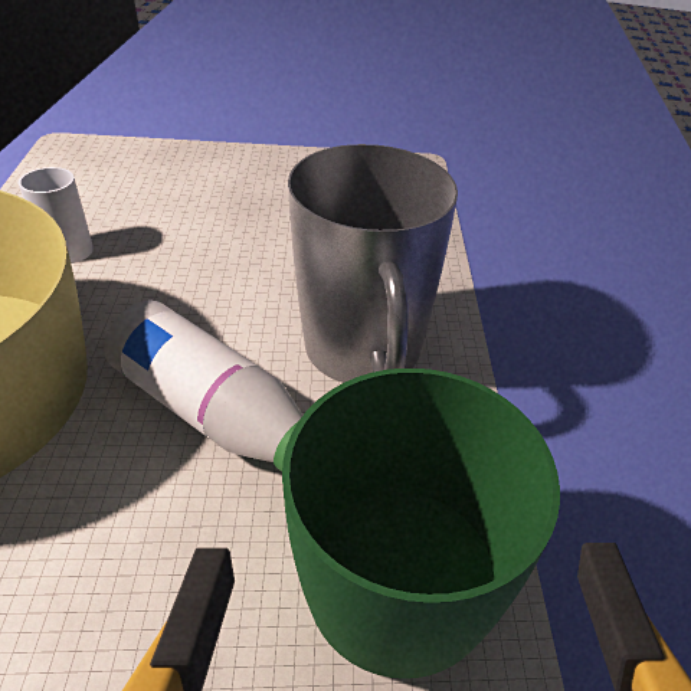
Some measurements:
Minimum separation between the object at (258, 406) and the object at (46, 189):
117 mm
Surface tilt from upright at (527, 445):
1 deg
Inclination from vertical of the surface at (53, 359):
6 deg
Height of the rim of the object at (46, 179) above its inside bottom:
54 mm
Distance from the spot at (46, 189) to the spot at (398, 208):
250 mm
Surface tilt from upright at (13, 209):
3 deg
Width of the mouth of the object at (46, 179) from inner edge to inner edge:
31 mm
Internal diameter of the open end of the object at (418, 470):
100 mm
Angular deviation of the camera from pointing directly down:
46 deg
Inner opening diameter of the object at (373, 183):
88 mm
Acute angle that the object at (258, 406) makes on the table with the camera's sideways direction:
40 deg
